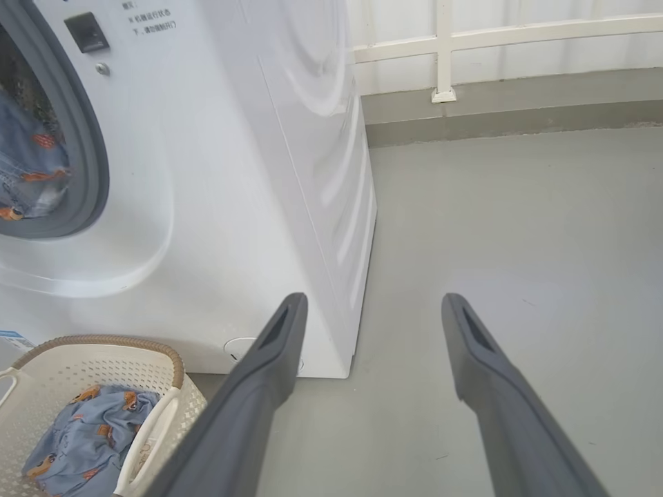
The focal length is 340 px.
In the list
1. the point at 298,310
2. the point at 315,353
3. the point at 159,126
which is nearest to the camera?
the point at 298,310

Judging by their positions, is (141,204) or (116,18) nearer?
(116,18)

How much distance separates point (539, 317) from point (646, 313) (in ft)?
0.51

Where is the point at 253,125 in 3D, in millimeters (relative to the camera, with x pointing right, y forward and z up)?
(-56, 250, 89)

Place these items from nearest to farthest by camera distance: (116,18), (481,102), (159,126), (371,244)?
(116,18) → (159,126) → (371,244) → (481,102)

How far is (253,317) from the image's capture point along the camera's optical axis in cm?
40.8

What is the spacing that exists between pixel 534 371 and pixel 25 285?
676 mm

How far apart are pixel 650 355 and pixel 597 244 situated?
228mm

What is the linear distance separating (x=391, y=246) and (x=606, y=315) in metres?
0.38

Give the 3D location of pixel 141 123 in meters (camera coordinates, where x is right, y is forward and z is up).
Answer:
(-0.148, 0.275, 0.098)

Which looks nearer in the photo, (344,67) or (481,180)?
(344,67)

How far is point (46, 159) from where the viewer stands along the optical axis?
0.34 m

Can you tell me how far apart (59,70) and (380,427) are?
0.49 metres

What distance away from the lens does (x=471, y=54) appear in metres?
1.05

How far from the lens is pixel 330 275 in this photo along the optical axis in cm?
41.1

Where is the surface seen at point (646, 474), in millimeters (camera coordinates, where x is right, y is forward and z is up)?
(343, 326, -248)

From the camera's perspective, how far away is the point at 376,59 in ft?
3.15

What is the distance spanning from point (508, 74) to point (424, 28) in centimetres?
34.8

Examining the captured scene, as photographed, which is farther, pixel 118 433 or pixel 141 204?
pixel 118 433

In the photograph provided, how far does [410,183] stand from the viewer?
0.84 meters

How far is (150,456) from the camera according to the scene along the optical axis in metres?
0.36

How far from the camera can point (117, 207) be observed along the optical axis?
0.35m

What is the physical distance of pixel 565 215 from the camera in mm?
644
